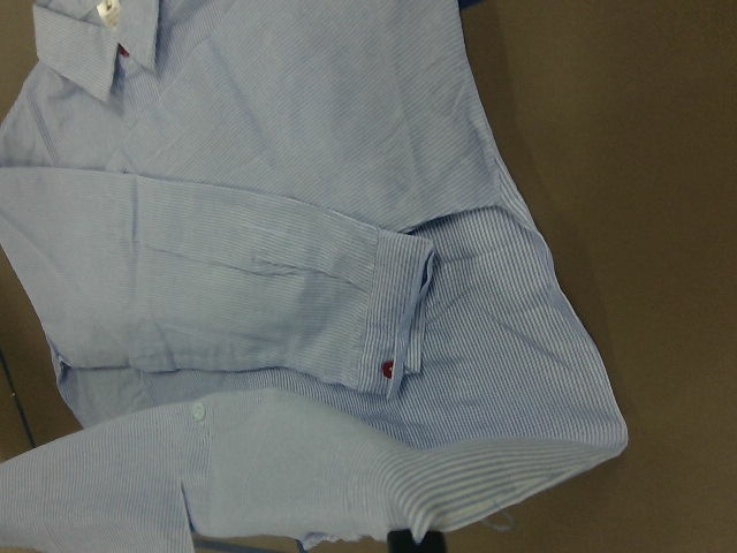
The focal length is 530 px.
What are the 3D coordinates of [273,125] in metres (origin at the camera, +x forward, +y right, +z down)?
(0.378, -0.068, -0.106)

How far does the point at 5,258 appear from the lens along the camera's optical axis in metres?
0.586

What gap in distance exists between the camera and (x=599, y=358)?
12.54 inches

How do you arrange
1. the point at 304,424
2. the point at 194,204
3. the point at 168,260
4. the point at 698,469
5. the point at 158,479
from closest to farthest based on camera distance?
the point at 304,424 → the point at 158,479 → the point at 698,469 → the point at 194,204 → the point at 168,260

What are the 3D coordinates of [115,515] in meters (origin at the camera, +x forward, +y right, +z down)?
(0.240, -0.115, 0.109)

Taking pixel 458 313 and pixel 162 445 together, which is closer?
pixel 162 445

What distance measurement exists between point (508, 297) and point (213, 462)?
0.648 feet

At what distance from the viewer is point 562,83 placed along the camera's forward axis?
0.294m

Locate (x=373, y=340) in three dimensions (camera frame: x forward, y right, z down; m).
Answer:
(0.387, 0.003, 0.048)

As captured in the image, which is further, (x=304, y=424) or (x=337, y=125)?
(x=337, y=125)

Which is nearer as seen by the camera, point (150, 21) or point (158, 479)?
point (158, 479)

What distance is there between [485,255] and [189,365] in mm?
297

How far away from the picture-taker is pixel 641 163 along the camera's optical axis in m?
0.286

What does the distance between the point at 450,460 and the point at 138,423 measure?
0.516 ft

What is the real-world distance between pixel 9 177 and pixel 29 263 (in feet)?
0.296

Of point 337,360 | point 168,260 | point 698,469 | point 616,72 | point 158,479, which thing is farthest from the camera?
point 168,260

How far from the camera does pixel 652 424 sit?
316mm

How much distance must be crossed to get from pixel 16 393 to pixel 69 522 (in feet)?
1.631

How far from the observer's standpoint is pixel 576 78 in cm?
29.0

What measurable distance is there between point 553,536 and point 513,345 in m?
0.139

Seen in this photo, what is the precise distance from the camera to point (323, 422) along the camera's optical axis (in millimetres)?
212

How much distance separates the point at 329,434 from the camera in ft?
0.669

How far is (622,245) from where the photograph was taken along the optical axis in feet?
0.984
